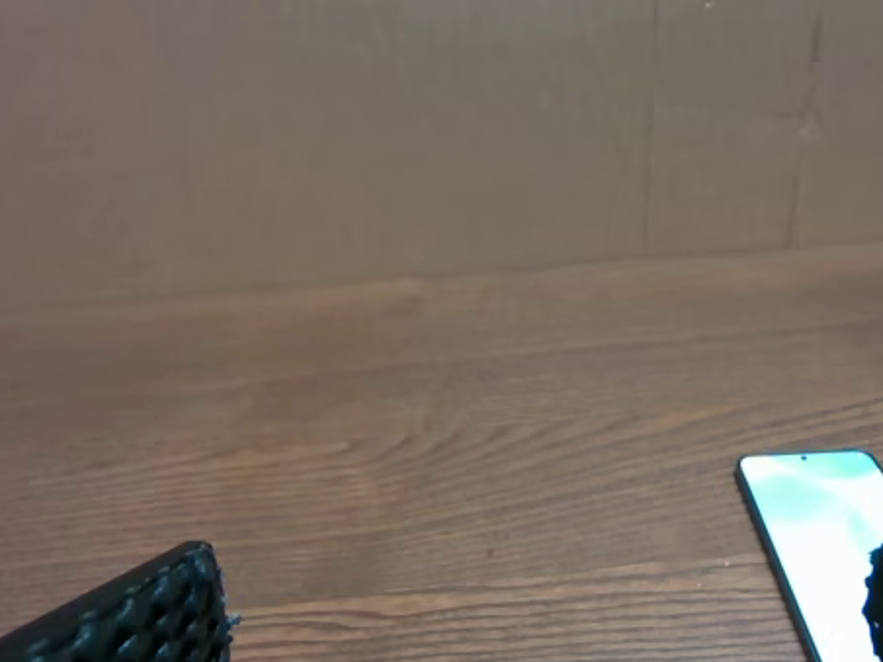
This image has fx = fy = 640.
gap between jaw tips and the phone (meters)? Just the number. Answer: 0.272
